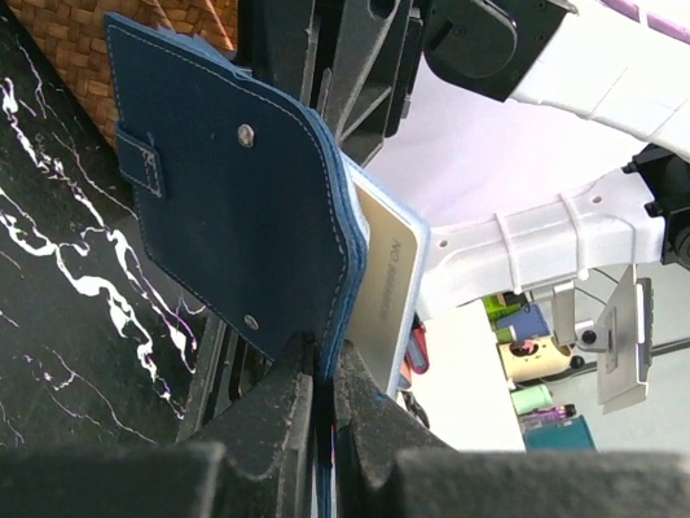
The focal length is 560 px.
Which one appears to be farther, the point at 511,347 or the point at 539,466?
the point at 511,347

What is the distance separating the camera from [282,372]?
4.37 inches

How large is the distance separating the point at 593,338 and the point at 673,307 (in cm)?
251.9

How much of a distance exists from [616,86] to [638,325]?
1.729 feet

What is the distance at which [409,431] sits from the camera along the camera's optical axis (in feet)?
0.27

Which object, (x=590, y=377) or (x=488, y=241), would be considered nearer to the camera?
(x=488, y=241)

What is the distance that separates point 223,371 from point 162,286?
8.5cm

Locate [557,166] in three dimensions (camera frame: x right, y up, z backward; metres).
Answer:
(0.282, 0.122, -0.753)

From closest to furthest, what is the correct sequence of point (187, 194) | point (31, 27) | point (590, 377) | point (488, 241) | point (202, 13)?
point (187, 194) < point (31, 27) < point (202, 13) < point (488, 241) < point (590, 377)

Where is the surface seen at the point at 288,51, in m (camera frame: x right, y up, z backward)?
(-0.018, 0.064, -0.175)

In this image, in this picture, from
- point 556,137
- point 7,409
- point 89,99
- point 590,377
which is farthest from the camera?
point 590,377

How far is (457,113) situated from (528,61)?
41.4 cm

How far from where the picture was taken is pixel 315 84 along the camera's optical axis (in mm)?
180

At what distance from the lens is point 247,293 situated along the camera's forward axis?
165mm

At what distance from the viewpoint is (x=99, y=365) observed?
296 mm

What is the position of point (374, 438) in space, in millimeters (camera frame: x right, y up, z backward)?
(4, -26, -79)

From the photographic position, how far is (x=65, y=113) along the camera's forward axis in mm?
335

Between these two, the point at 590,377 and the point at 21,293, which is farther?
the point at 590,377

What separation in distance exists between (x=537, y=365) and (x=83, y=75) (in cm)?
294.3

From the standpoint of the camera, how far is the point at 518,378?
298.1 cm

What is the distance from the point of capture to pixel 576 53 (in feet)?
0.99

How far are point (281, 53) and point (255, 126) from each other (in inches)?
1.92

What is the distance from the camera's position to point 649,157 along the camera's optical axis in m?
0.43
